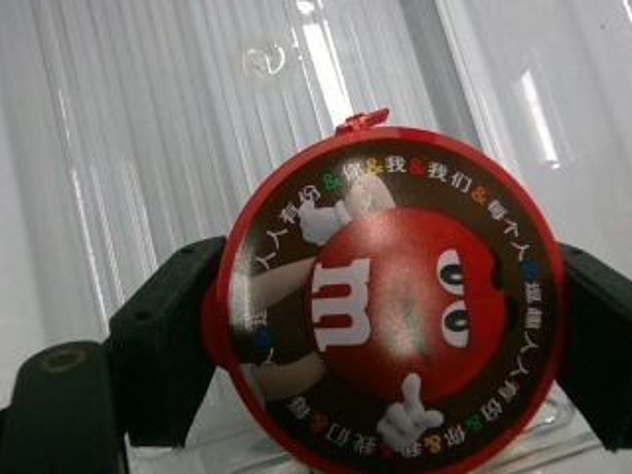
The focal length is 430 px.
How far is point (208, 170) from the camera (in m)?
0.154
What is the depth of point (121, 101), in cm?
15.5
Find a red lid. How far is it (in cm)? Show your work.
Location: (388, 344)
Endpoints: (220, 298), (563, 298)
Apparent span = 563 − 220 = 343 px
Physical span ≈ 5.6 cm
Depth = focal length × physical span ÷ apparent span = 430 × 5.6 ÷ 343 = 7.0 cm
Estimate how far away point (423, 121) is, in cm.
16.4
